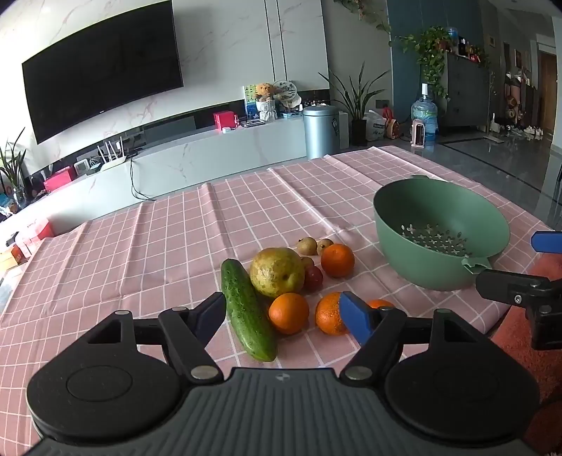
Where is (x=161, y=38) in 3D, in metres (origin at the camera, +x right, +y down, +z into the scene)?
(-0.796, -1.293, 1.224)

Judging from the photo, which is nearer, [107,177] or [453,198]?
[453,198]

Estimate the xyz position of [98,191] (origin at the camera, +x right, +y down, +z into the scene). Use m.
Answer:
(-1.241, -0.289, 1.443)

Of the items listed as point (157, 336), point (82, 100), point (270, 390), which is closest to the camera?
point (270, 390)

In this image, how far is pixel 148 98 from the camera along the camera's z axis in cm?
149.2

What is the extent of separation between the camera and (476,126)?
2584 millimetres

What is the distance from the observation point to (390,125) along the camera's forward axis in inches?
84.26

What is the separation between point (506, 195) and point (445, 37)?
192.7 cm

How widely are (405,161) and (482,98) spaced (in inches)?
123.79

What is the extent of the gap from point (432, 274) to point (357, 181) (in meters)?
0.354

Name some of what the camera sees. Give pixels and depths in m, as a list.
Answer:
- green colander bowl (439, 239): 0.364 m
- pink checked tablecloth (141, 253): 0.420 m
- large yellow-green pear (278, 272): 0.271 m
- cucumber (248, 309): 0.257 m

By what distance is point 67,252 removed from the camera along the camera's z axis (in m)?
0.453

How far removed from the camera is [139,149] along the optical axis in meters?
1.639

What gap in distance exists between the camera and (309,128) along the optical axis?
165.8 cm

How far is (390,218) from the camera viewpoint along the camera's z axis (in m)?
0.370

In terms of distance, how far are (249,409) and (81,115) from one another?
201.8 cm

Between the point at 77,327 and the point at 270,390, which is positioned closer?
the point at 270,390

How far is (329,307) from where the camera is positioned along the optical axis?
24.8cm
